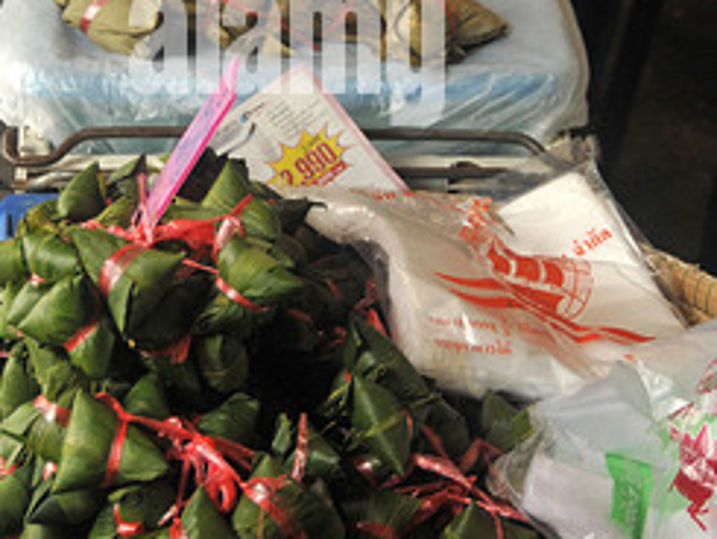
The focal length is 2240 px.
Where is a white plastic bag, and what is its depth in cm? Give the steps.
Location: (507, 282)
Edges: (311, 221), (677, 317)
Size in pixels = sqrt((677 - 311)^2 + (317 - 221)^2) = 378 px
Physical size ≈ 22.0 cm
Depth = focal length * physical size / size in pixels = 2240 * 22.0 / 378 = 130.4 cm
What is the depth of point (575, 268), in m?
1.346
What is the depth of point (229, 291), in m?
1.116
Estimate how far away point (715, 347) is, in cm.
121.4
